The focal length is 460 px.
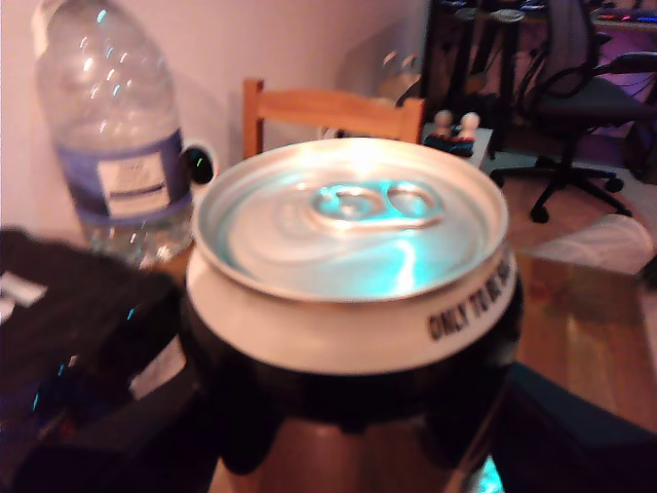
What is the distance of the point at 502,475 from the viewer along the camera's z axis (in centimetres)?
10.7

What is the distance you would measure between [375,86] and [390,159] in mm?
1711

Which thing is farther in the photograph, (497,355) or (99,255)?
(99,255)

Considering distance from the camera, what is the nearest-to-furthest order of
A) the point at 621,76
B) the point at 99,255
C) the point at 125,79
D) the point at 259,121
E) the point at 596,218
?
the point at 99,255 < the point at 125,79 < the point at 259,121 < the point at 596,218 < the point at 621,76

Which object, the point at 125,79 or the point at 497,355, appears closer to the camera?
the point at 497,355

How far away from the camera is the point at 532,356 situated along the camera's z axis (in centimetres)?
50.9

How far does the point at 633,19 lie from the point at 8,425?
2.87 meters

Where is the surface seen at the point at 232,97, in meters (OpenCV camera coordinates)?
(-0.207, -0.312, 0.937)

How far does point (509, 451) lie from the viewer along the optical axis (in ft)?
0.34

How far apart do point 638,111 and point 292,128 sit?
1.63 meters

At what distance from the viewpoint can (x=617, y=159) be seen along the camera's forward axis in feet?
8.75

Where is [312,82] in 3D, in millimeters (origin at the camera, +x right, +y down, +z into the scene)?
(-61, -455, 1250)

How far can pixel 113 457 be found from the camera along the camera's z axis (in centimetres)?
7.4

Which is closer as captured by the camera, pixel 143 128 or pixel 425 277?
pixel 425 277

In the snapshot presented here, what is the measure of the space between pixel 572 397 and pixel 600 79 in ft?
8.69

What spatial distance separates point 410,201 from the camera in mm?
87

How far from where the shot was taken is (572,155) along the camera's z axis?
236.6 centimetres

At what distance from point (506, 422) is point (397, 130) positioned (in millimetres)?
701

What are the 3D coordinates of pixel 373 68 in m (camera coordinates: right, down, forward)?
(0.134, -0.656, 1.662)

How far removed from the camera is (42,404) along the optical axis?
12.78 inches

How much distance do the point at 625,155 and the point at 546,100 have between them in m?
1.00

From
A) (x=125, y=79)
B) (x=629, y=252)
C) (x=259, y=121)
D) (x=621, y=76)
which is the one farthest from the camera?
(x=621, y=76)

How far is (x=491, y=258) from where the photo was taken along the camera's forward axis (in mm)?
76
